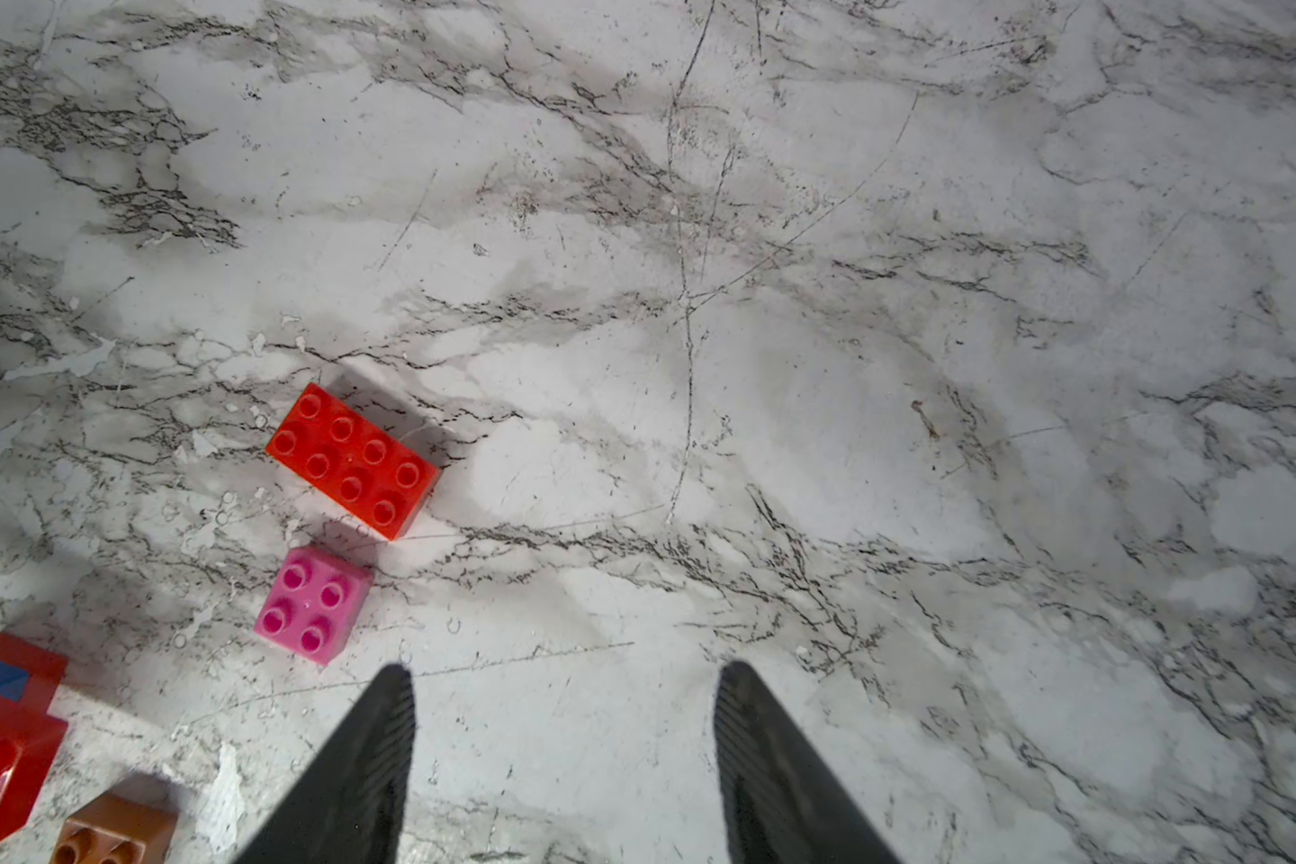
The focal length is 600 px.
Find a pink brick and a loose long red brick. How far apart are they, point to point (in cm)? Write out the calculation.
Pink brick: pixel (313, 602), depth: about 23.5 cm
Loose long red brick: pixel (354, 460), depth: about 24.7 cm
Gap in the image plane: about 5.1 cm
Depth gap = 24.7 - 23.5 = 1.2 cm
Distance = sqrt(gap in the image plane^2 + depth gap^2) = sqrt(5.1^2 + 1.2^2) = 5.2 cm
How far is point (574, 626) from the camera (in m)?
0.255
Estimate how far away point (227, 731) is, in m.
0.243
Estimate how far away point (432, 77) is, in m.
0.304
